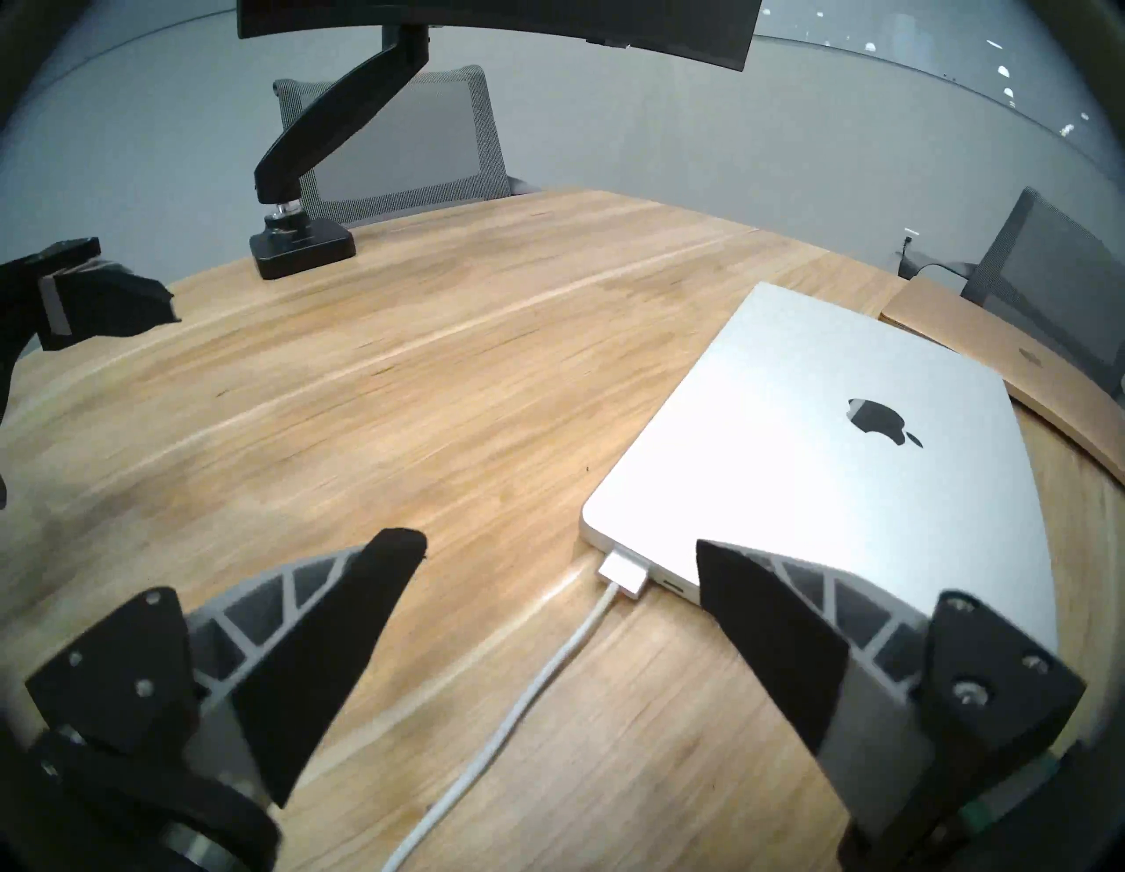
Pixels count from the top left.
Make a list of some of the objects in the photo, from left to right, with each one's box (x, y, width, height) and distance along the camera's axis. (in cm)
black monitor: [238, 0, 523, 71]; 53.9 cm
black monitor arm: [250, 25, 178, 254]; 39.1 cm
gray mesh chair: [273, 65, 263, 162]; 84.2 cm
white charging cable: [382, 583, 237, 289]; 11.6 cm
silver laptop: [581, 283, 476, 369]; 21.8 cm

